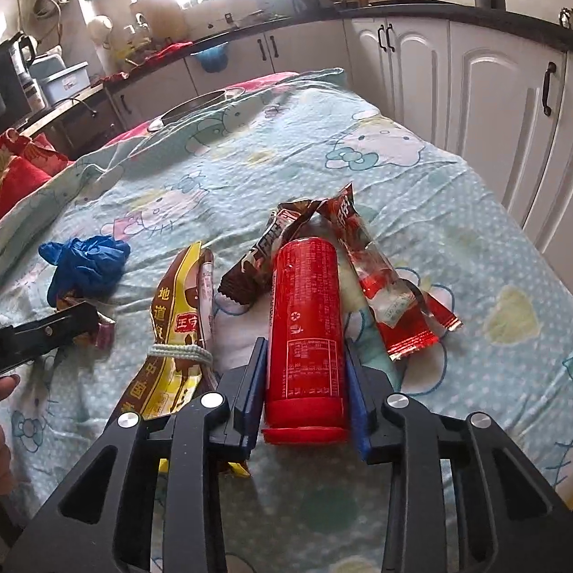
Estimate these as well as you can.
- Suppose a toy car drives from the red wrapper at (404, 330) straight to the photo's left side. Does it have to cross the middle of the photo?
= yes
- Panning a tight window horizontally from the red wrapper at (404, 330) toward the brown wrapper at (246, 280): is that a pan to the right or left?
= left
